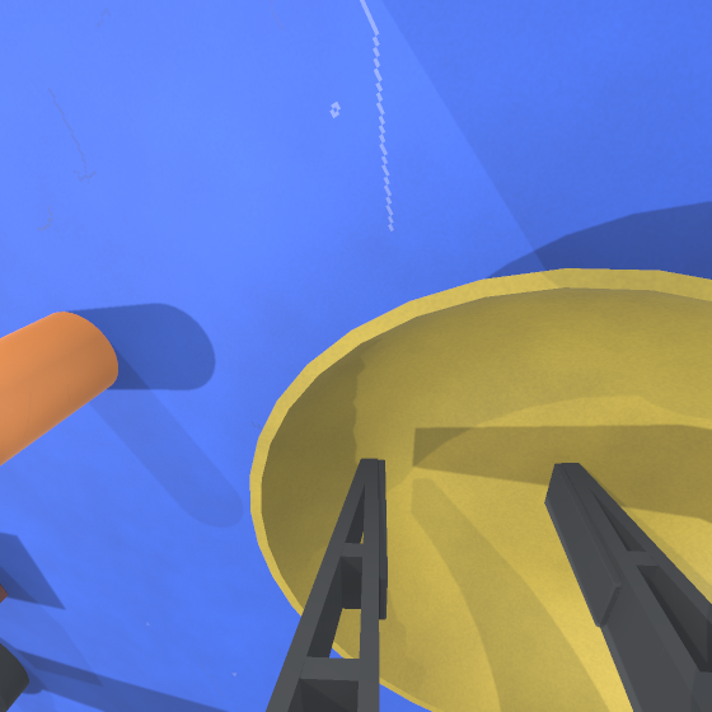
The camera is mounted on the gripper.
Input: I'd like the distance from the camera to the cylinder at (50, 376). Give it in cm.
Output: 12.6 cm
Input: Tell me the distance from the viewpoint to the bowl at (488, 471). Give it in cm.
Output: 12.4 cm
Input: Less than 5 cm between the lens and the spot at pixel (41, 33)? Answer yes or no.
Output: No
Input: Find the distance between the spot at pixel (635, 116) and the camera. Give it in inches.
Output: 3.3 in
